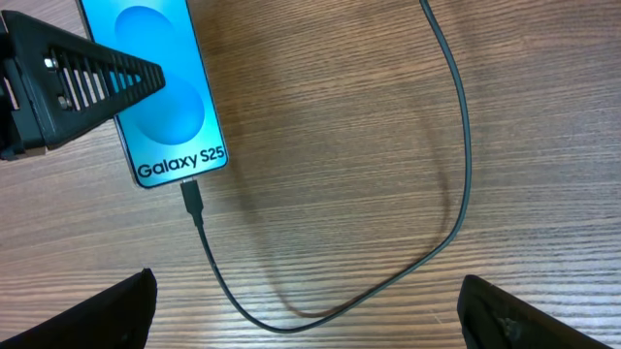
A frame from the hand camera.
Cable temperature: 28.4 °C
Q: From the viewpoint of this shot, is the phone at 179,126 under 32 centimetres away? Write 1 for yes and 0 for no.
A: 1
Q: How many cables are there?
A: There is one cable.
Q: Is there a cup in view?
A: No, there isn't.
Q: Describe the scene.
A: A bright blue, phone-like object labelled "Galaxy S25" rests on a brown wood-grain surface, with a dark cable running from its lower end in a long curve. A black gripper part reaches over it from the left, and two more dark shapes show at the bottom edge.
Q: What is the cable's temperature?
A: 28.4 °C
